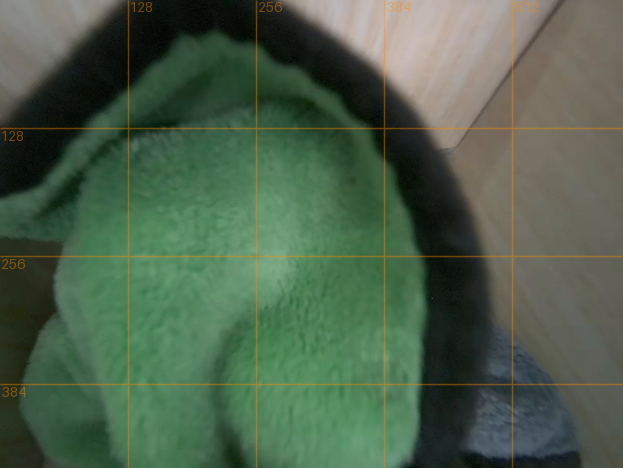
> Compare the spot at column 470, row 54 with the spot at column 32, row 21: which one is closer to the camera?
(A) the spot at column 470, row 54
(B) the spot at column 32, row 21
(B) the spot at column 32, row 21
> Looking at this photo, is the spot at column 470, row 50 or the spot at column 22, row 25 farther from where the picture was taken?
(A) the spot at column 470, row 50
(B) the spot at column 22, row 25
(A) the spot at column 470, row 50
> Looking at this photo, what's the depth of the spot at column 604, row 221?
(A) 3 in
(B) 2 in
(A) 3 in
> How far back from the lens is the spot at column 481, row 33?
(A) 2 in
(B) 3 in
(B) 3 in
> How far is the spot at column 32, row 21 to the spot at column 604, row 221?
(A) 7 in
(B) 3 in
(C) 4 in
(A) 7 in
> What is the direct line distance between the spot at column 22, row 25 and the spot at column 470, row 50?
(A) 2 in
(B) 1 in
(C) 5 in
(C) 5 in
